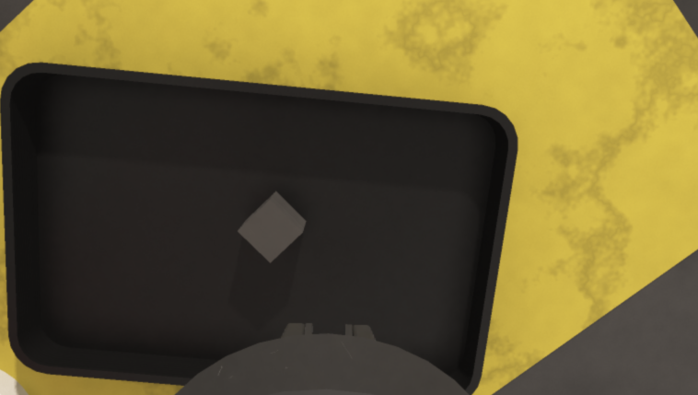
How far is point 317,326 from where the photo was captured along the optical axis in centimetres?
35.3

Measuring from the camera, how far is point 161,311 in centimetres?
35.0

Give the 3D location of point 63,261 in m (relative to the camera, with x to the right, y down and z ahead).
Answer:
(-0.194, 0.044, 0.342)

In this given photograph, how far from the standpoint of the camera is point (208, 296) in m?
0.35

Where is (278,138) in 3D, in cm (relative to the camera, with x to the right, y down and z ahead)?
(-4.6, -3.8, 32.8)

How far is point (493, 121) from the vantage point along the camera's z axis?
315mm

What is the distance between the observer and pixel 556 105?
12.94 inches

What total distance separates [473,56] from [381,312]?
0.594 feet

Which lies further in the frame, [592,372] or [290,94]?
[592,372]

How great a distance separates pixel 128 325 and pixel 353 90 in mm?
224

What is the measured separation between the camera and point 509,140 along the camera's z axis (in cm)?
30.4

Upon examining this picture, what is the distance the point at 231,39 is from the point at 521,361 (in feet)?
0.97

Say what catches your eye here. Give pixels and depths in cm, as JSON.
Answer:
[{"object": "tray", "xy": [180, 192], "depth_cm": 33.4}, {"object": "block", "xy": [273, 226], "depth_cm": 31.0}]

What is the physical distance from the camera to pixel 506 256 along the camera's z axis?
348mm

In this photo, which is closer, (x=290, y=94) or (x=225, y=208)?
(x=290, y=94)

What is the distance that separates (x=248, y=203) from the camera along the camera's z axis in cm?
33.6

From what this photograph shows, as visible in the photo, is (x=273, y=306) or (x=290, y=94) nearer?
(x=290, y=94)

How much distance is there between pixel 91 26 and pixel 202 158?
10.6 cm
